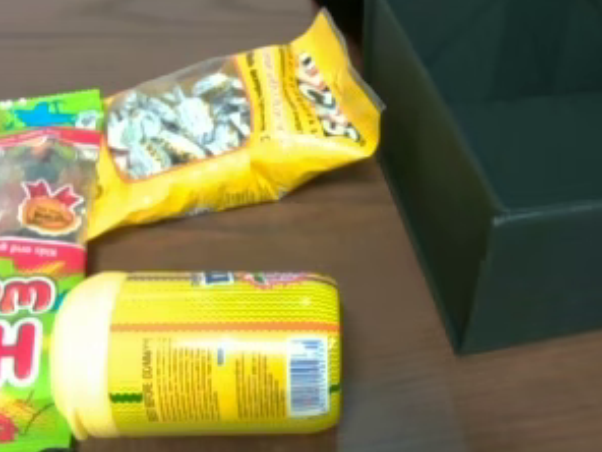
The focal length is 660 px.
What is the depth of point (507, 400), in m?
0.264
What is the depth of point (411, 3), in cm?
34.8
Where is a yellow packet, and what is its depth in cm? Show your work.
Pixel: (261, 119)
Endpoints: (101, 185), (361, 80)
Apparent size = √((361 − 101)² + (185 − 80)²) = 280 px
Real size ≈ 13.7 cm
Distance from the camera = focal length × real size / apparent size = 660 × 13.7 / 280 = 32.3 cm
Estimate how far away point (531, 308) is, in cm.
26.9
